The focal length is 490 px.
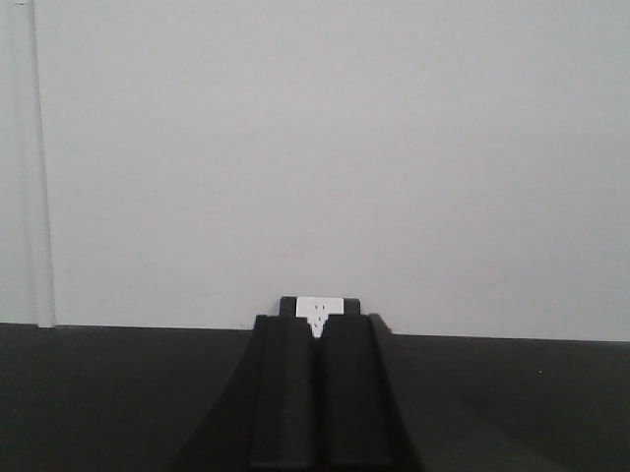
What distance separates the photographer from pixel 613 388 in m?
0.736

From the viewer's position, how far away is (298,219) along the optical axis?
0.885 meters

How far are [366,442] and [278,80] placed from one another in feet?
2.696

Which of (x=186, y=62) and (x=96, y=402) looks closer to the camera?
(x=96, y=402)

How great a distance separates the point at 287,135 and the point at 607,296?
25.83 inches

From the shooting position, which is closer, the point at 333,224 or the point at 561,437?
the point at 561,437

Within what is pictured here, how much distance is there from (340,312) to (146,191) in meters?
0.409

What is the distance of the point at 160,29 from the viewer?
83.7 cm

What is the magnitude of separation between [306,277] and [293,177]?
18.9 cm

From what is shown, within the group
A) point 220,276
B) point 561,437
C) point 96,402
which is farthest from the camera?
point 220,276

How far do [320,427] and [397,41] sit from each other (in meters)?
0.840

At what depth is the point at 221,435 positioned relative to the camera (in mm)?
75

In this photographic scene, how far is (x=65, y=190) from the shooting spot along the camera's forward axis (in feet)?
2.889

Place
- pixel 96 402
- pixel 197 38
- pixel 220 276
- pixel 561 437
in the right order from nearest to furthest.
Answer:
pixel 561 437 < pixel 96 402 < pixel 197 38 < pixel 220 276

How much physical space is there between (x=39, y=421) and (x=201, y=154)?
470 mm

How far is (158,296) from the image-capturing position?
0.913 metres

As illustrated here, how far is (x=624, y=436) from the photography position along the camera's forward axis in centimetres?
61.9

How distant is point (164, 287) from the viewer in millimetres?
911

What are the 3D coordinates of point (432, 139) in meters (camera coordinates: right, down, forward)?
(0.208, -0.138, 0.859)

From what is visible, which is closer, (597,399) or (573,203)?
(597,399)

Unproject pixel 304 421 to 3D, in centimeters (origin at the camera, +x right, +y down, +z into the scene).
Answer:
(-0.2, 3.3, 7.8)

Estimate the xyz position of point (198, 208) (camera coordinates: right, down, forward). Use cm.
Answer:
(-21.1, -1.6, 88.4)

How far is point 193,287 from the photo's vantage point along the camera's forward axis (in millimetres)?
910
